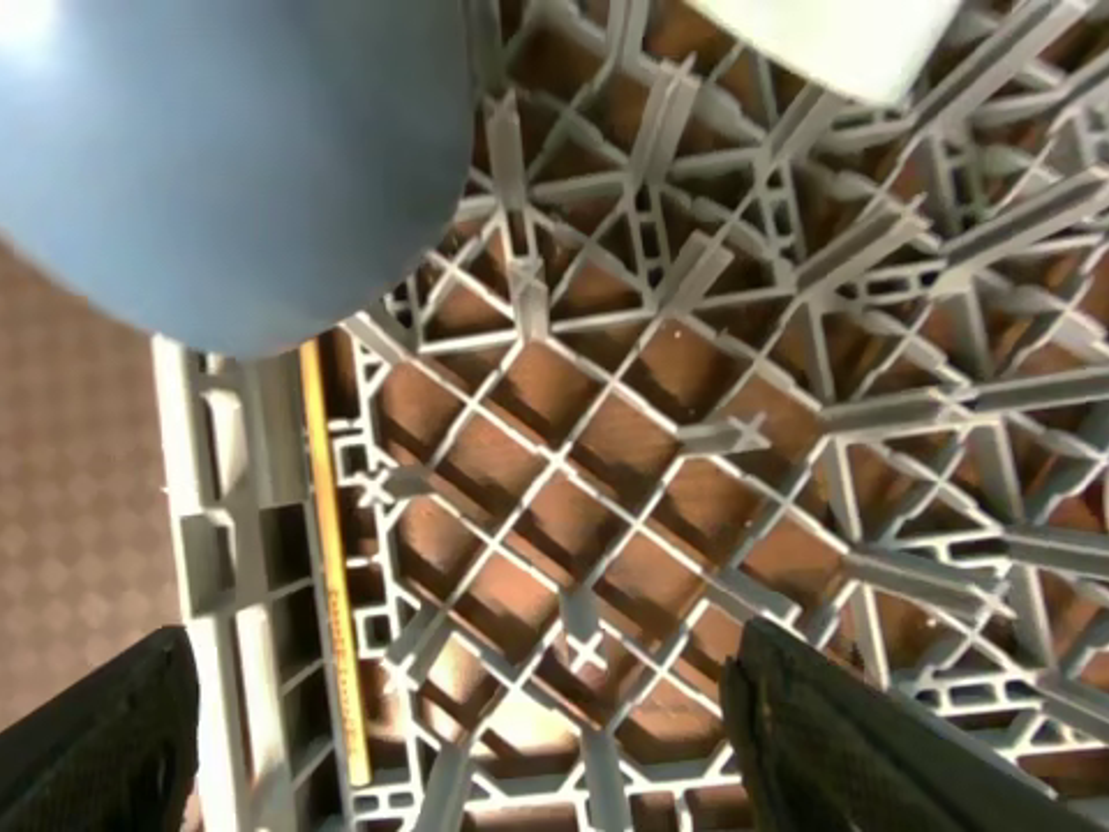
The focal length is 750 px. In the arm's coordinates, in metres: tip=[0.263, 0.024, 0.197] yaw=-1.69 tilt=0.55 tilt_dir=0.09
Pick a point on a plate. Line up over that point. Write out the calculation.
Plate: pixel (227, 160)
Spot straight below the gripper: (514, 559)
Offset right in the image ~ -0.037 m
Offset up in the image ~ 0.077 m
Image right, in the arm's axes = (cos(yaw), sin(yaw)) = (cos(-1.69), sin(-1.69)) = (-0.119, -0.993)
Image up, in the arm's axes = (-sin(yaw), cos(yaw)) = (0.993, -0.119)
Move = offset right * image right + offset up * image up = -0.037 * (-0.119, -0.993) + 0.077 * (0.993, -0.119) = (0.081, 0.028) m
New position = tip + move = (0.263, 0.024) + (0.081, 0.028) = (0.344, 0.052) m
Length of the move = sqrt(0.081**2 + 0.028**2) = 0.086 m
Already lined up (within 0.02 m)? 0.086 >= 0.02, so no
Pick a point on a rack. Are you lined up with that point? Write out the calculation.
Rack: pixel (239, 576)
Spot straight below the gripper: (514, 559)
Offset right in the image ~ -0.084 m
Offset up in the image ~ -0.002 m
Image right, in the arm's axes = (cos(yaw), sin(yaw)) = (cos(-1.69), sin(-1.69)) = (-0.119, -0.993)
Image up, in the arm's axes = (-sin(yaw), cos(yaw)) = (0.993, -0.119)
Move = offset right * image right + offset up * image up = -0.084 * (-0.119, -0.993) + (-0.002) * (0.993, -0.119) = (0.008, 0.084) m
New position = tip + move = (0.263, 0.024) + (0.008, 0.084) = (0.271, 0.108) m
Length of the move = sqrt(0.008**2 + 0.084**2) = 0.084 m
Lined up (within 0.02 m)? 0.084 >= 0.02, so no
